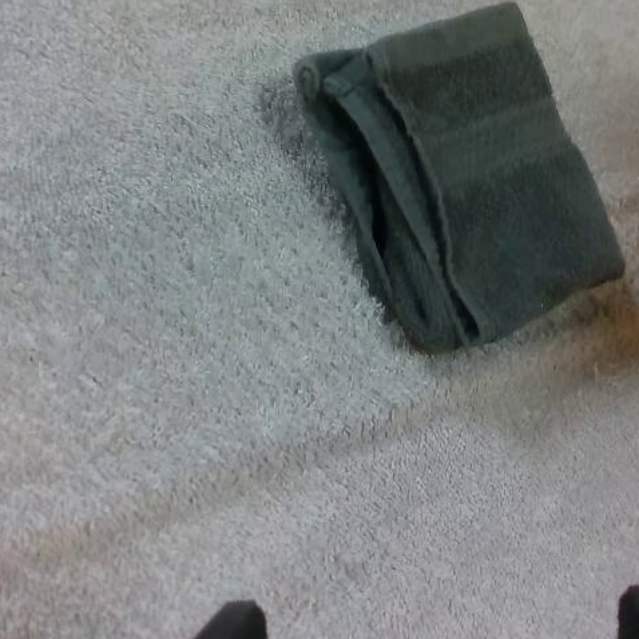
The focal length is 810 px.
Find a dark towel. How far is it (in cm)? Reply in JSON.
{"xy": [461, 174], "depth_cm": 35.5}
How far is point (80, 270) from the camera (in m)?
0.300
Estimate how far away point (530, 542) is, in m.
0.359
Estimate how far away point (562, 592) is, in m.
0.360
